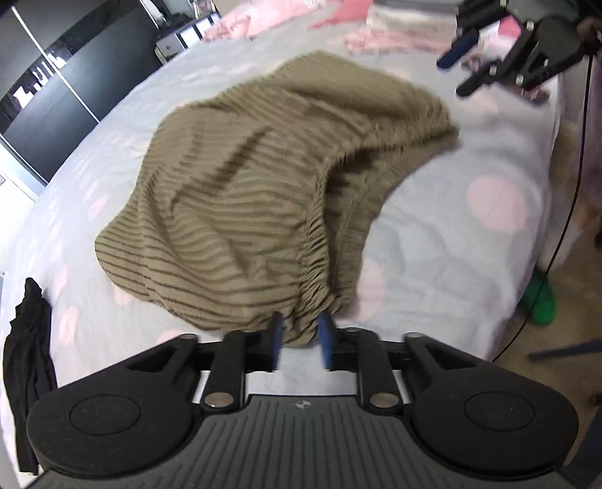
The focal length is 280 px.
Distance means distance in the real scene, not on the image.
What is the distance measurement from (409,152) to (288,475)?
27.9 centimetres

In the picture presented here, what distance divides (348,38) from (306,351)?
1.877 feet

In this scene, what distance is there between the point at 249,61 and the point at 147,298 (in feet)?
2.063

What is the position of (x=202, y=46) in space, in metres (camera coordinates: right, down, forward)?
(-0.498, -1.017, 1.059)

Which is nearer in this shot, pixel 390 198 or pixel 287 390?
pixel 287 390

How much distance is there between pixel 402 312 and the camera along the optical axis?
0.606 ft

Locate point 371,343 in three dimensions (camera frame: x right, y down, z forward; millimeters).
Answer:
(23, 32, 89)

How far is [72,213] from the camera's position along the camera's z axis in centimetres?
52.5

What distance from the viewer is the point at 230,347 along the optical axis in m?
0.086

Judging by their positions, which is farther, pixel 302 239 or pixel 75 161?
pixel 75 161

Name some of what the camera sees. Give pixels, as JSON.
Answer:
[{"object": "black garment", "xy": [28, 357]}, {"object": "elastic waistband", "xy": [263, 180]}]

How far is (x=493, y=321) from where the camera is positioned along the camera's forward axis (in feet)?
0.529

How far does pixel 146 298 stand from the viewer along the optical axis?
0.885 ft

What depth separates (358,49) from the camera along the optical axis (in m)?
0.436

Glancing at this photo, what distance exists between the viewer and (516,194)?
0.195m

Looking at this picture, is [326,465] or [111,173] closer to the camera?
[326,465]

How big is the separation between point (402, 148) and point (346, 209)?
0.096 metres

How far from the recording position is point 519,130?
226mm
